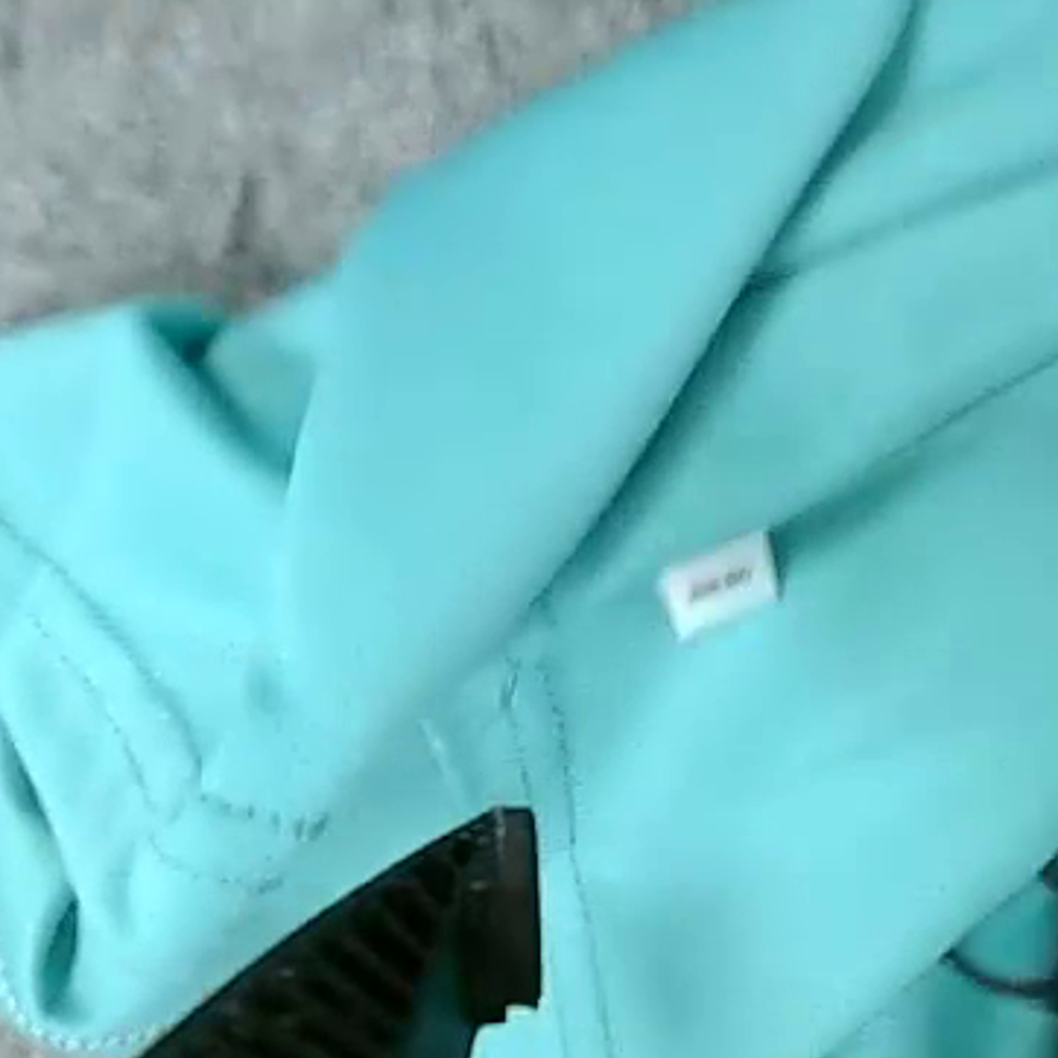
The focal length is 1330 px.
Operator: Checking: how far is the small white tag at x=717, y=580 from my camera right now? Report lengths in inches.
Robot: 6 in
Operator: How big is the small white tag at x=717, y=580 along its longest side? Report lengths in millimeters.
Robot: 14 mm
